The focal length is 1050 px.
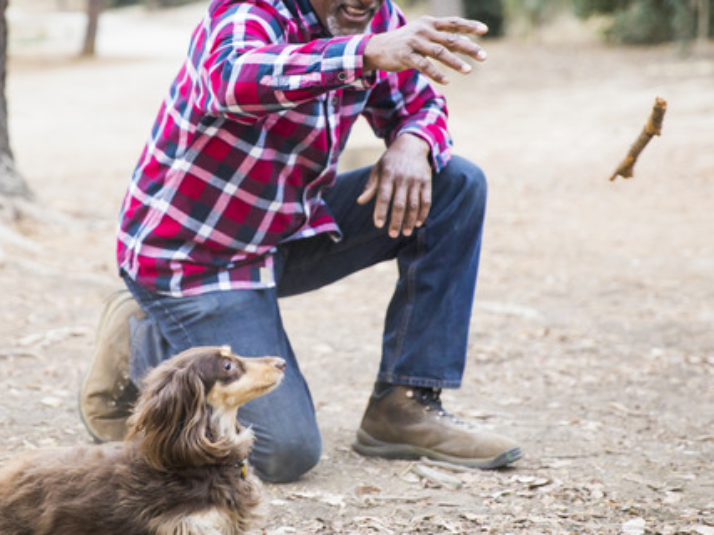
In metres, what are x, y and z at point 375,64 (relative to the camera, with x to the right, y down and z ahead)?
(0.05, -0.57, 2.96)

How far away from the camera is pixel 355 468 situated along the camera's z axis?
3.85m

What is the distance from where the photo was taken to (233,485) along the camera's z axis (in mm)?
2867

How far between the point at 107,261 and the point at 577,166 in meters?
6.11

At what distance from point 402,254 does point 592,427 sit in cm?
114

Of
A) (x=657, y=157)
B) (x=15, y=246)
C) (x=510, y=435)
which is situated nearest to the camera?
(x=510, y=435)

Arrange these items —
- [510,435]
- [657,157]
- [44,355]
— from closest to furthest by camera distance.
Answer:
[510,435] < [44,355] < [657,157]

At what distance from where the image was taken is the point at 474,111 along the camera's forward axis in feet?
52.7

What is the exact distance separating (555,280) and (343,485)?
365 cm

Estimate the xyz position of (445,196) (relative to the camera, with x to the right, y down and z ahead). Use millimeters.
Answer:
(318, -258, 3822)

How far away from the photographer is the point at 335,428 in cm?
426

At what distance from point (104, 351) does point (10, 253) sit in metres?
3.29

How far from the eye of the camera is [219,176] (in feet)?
11.3

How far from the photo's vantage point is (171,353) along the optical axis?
3554mm

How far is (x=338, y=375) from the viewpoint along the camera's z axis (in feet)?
16.5

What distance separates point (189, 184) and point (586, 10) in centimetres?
2404

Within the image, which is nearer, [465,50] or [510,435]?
[465,50]

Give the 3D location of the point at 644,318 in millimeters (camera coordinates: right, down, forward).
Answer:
(1610, 284, 6062)

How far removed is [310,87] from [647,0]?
22.7 meters

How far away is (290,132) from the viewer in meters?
3.45

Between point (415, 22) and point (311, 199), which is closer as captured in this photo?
point (415, 22)

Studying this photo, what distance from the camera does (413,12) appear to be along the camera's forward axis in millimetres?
33855

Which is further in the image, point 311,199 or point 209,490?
point 311,199
